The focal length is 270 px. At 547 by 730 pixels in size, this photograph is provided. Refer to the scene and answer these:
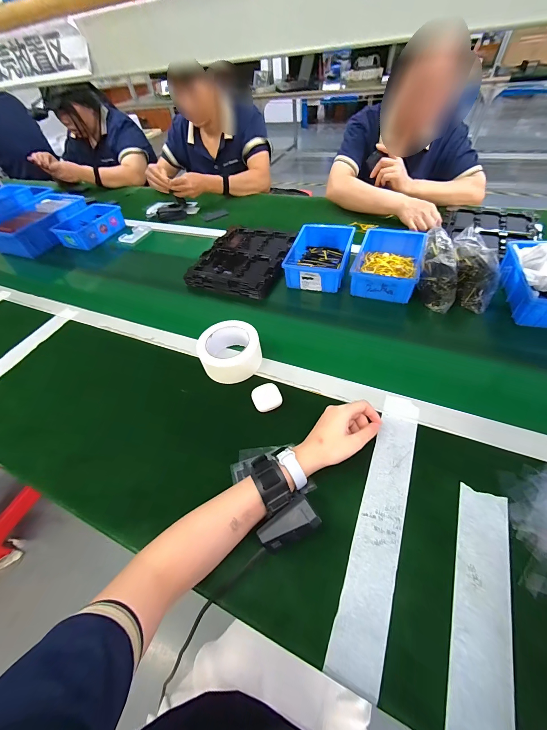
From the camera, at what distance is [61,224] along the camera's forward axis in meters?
0.933

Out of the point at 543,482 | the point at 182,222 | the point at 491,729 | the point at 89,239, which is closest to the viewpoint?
the point at 491,729

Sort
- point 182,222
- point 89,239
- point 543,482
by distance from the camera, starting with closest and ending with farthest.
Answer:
point 543,482, point 89,239, point 182,222

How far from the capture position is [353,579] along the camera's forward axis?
31.2 cm

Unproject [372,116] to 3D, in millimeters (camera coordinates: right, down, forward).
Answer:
(321, -808, 893)

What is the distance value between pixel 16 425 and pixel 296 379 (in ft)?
1.690

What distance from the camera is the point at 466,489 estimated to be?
0.357 m

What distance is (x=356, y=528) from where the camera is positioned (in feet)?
1.123

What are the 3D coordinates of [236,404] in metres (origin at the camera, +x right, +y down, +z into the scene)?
(-0.064, 0.069, 0.478)

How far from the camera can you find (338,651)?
0.914 feet

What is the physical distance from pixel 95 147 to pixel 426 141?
1486 millimetres

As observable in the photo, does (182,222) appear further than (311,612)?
Yes

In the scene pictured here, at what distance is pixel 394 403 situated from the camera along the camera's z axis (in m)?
0.444

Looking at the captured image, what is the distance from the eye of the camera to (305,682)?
1.258ft

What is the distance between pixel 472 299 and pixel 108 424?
0.739 m

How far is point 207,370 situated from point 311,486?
0.255 m

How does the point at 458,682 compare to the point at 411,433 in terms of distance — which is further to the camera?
the point at 411,433

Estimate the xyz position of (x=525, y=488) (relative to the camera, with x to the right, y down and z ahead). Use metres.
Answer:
(0.323, 0.159, 0.353)

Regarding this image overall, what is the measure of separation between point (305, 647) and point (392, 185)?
1037mm

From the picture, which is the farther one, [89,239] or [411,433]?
[89,239]

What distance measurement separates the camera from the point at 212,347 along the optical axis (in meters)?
0.538

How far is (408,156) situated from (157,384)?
1.080m

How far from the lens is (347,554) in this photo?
1.070 ft
